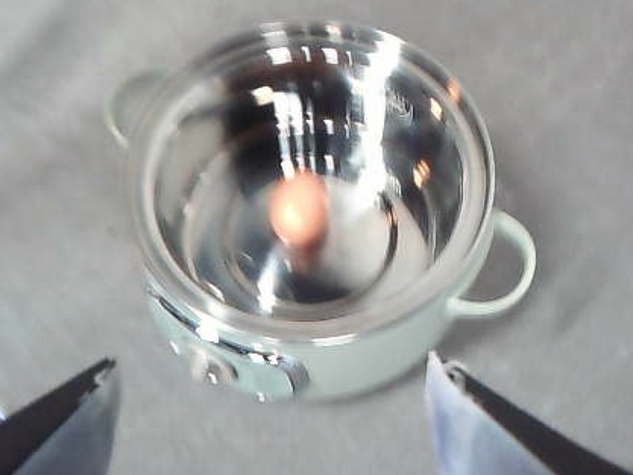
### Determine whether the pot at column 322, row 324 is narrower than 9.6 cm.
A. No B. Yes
A.

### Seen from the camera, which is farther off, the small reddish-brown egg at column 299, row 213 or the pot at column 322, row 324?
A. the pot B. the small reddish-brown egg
B.

